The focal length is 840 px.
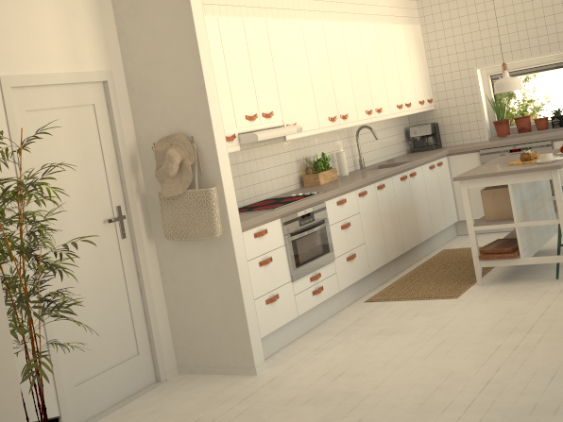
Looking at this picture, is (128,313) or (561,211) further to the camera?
(561,211)

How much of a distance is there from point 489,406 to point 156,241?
234cm

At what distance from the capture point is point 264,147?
6.83 m

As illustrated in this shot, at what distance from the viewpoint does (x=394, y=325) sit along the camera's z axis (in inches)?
234

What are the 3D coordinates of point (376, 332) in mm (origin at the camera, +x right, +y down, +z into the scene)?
(635, 819, 5814)

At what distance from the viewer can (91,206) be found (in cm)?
504

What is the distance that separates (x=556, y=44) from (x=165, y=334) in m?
5.52

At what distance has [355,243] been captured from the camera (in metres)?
6.83

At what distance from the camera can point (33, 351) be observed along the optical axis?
4.03 metres

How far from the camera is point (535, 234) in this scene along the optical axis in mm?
6932

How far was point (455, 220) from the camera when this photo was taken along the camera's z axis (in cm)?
901

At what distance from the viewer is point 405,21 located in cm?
907

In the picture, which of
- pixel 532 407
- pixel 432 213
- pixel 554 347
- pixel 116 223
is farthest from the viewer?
pixel 432 213

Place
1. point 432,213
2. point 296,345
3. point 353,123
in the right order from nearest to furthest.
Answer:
point 296,345 < point 353,123 < point 432,213

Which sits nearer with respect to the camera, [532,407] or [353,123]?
[532,407]

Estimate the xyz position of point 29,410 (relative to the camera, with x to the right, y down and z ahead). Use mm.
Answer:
(-1337, 1058, 4442)

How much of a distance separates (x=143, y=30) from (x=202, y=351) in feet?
6.89

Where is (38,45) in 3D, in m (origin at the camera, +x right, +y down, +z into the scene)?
(-1.41, -0.96, 4.72)

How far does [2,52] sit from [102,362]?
191 cm

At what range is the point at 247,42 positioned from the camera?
6.12 meters

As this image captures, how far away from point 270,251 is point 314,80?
76.1 inches

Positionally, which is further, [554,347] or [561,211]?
[561,211]

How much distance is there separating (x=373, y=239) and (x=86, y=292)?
9.62ft
